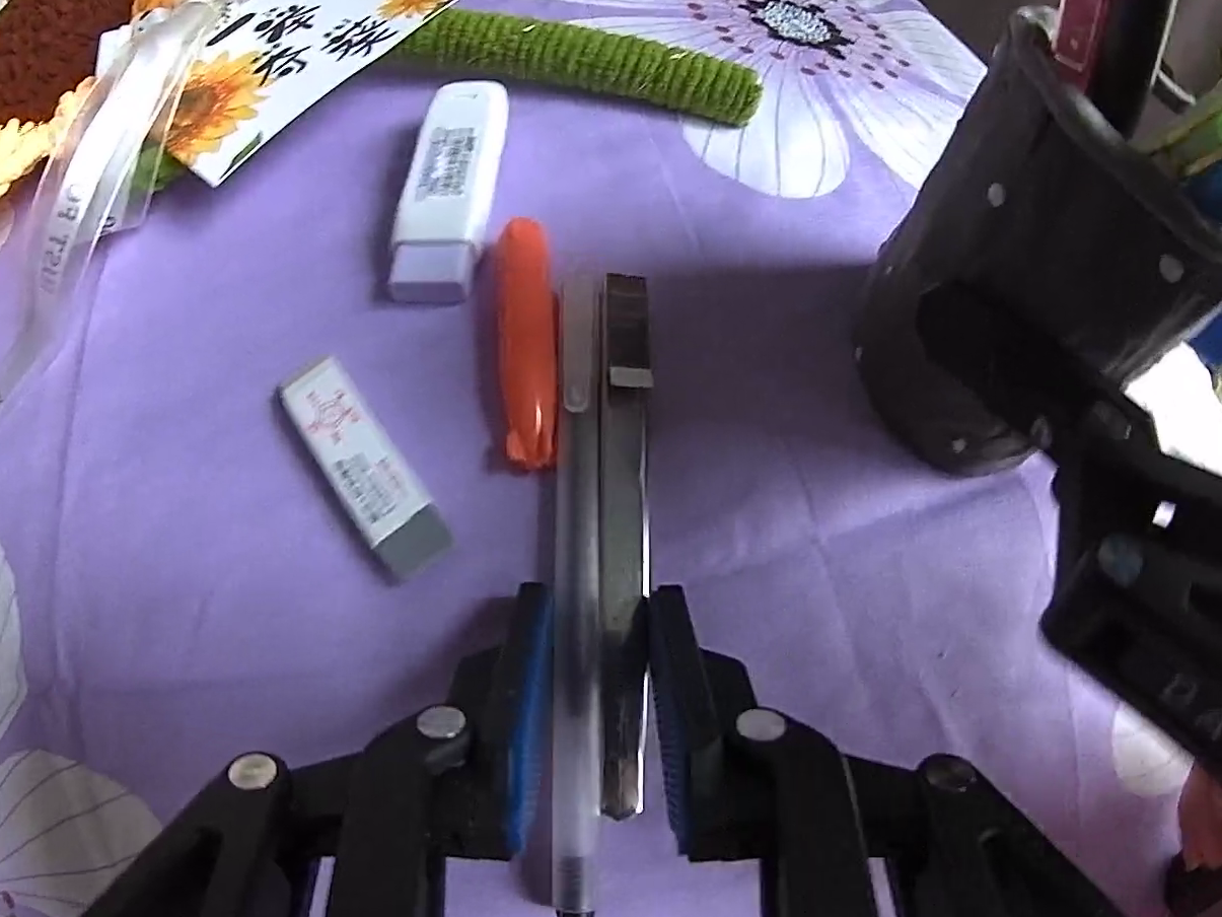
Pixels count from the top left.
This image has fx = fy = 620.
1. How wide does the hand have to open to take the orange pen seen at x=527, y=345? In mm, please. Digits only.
15
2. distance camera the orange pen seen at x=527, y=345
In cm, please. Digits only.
13.9
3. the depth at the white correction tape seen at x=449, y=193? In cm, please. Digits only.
15.1
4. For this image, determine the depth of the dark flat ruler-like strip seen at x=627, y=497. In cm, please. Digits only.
13.1
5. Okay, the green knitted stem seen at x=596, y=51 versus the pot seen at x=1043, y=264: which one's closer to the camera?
pot
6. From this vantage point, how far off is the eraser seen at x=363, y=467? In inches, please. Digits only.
5.0
